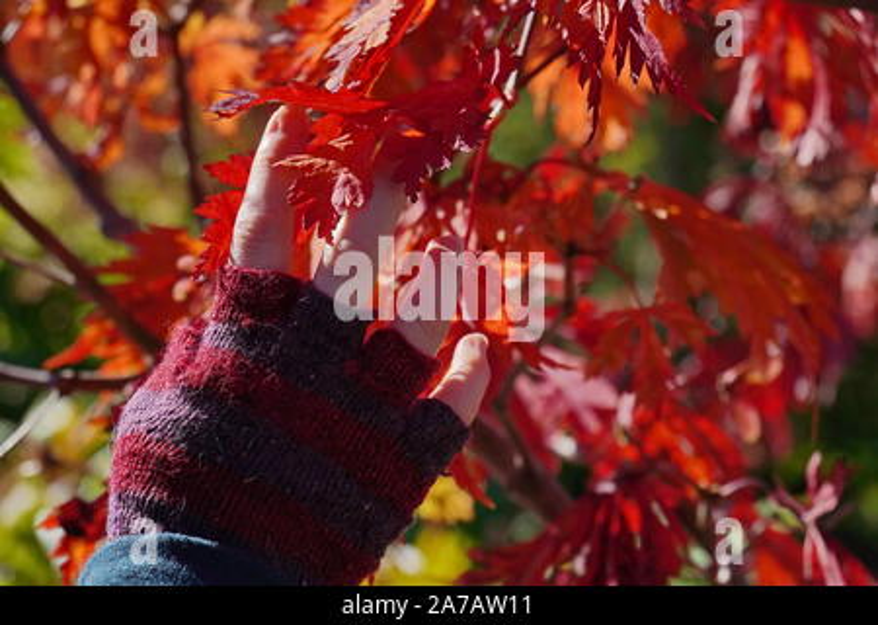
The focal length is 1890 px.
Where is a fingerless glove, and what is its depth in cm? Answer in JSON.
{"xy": [283, 432], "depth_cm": 51.1}
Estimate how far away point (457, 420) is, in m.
0.526
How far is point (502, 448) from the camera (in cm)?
75.7
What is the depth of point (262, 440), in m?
0.509
